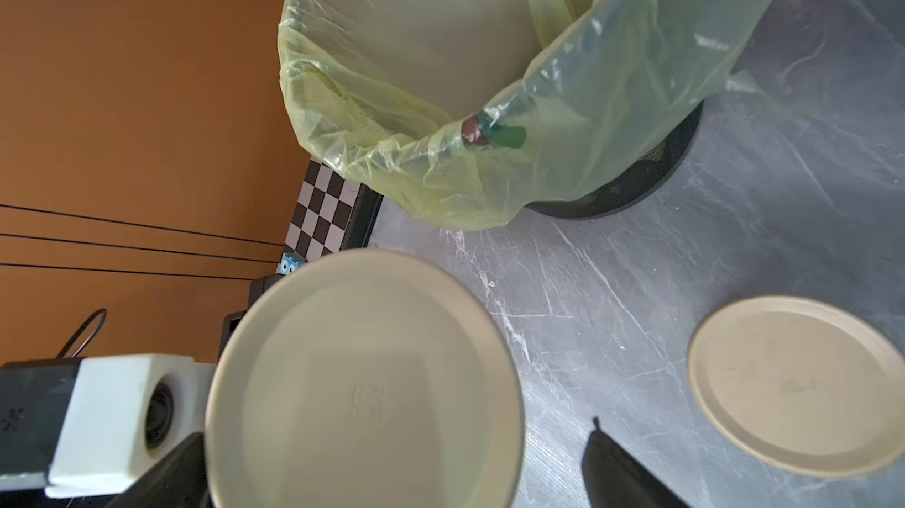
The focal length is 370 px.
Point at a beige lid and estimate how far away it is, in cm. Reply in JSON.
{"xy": [804, 384], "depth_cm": 18.5}
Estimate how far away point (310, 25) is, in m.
0.261
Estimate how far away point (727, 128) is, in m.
0.304
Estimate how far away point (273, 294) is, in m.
0.093
